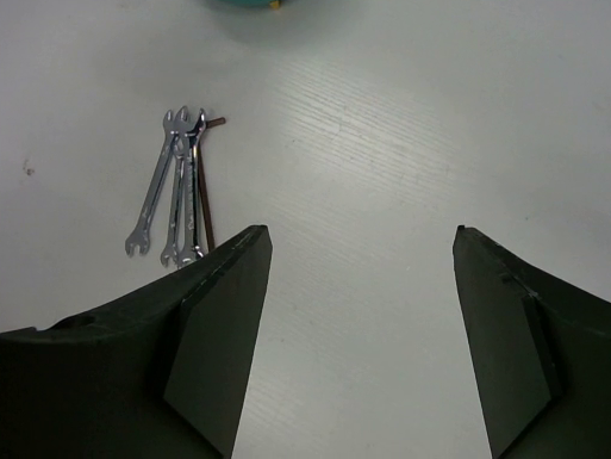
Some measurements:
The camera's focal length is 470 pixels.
Moving straight along its axis, the tool tip reaches the level of the wrench near (139,237) after 135mm.
The sideways correction needed to align the end effector with the wrench near (139,237) is 188mm to the left.
